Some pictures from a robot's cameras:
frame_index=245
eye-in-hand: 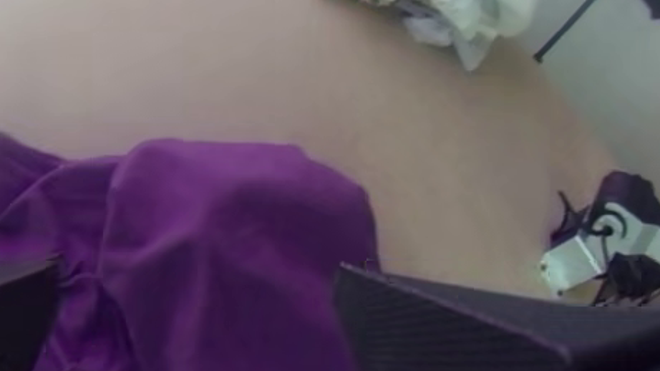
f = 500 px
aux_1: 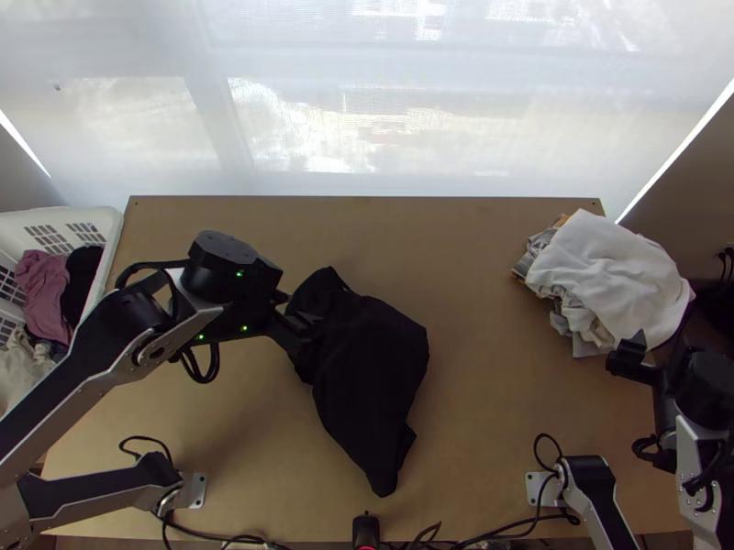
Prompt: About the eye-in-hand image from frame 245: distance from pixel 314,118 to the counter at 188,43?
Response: around 0.149 meters

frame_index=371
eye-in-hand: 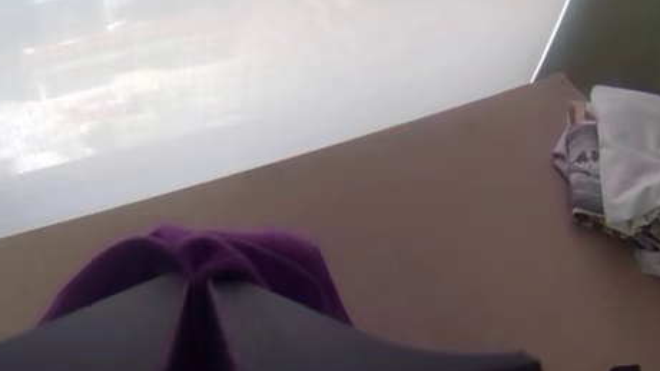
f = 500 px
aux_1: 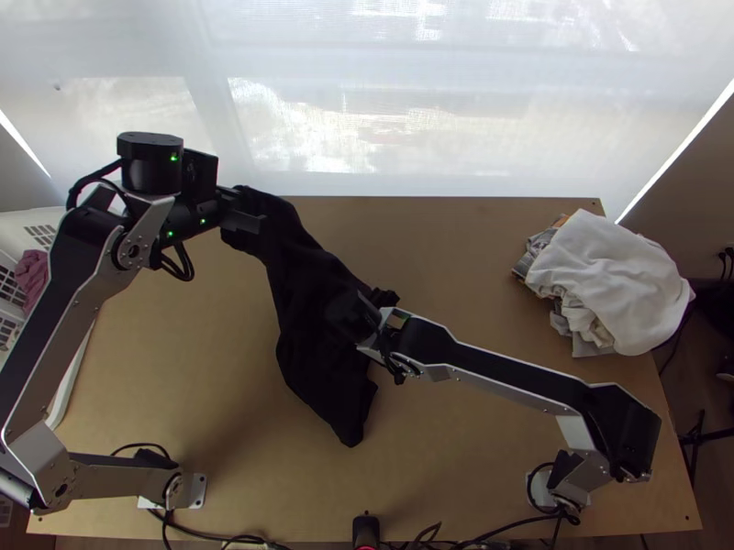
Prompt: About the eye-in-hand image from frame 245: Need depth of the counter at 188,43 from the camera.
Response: around 0.471 meters

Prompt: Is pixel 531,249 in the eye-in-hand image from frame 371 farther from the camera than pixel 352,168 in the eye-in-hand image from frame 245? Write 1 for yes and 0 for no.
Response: 1

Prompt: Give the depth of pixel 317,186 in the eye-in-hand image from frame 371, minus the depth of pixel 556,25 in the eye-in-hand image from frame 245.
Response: -1.244 meters

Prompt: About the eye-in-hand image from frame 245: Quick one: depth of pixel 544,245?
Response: around 0.557 meters

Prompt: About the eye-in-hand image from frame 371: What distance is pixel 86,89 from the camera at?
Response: around 0.628 meters

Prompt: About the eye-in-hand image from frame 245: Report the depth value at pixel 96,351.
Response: around 0.300 meters

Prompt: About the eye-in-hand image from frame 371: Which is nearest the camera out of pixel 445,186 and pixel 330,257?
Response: pixel 330,257

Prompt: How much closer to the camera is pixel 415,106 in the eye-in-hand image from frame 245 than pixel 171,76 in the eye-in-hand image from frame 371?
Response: 0.132 meters

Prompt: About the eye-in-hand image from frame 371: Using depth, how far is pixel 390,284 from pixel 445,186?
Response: around 0.162 meters

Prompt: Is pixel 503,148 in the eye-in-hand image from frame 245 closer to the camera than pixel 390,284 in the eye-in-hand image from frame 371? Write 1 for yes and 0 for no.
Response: 0

